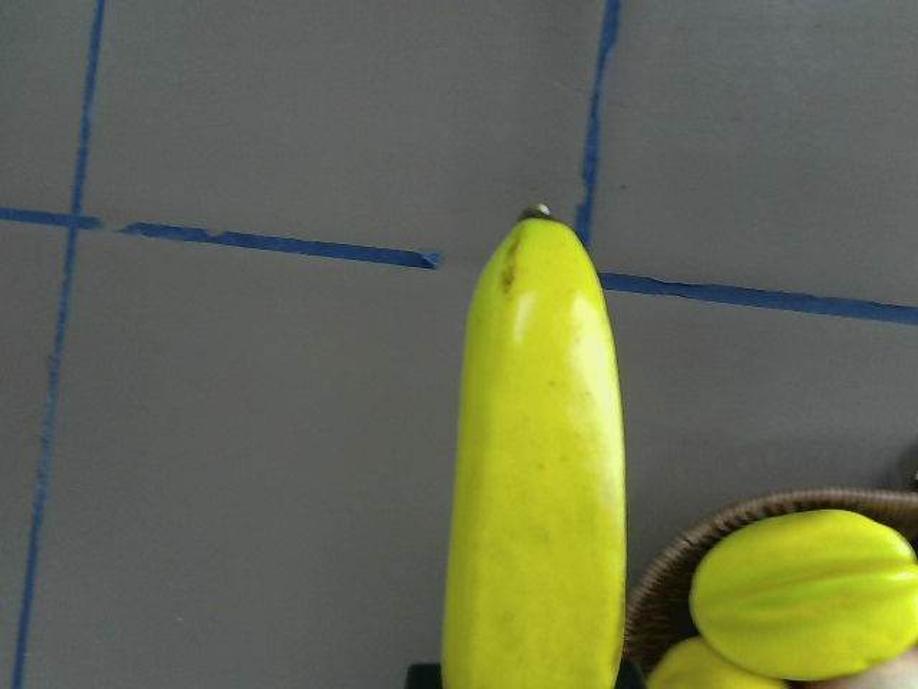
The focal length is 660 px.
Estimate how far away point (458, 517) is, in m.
0.124
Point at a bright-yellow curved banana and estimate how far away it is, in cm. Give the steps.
Location: (534, 617)
Edges: (457, 451), (623, 461)
Apparent size = √((623 − 457)² + (461 − 451)²) = 166 px
Actual size ≈ 3.1 cm
Distance = focal length × actual size ÷ apparent size = 660 × 3.1 ÷ 166 = 12.3 cm
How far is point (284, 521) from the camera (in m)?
0.462
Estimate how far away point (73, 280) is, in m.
0.520
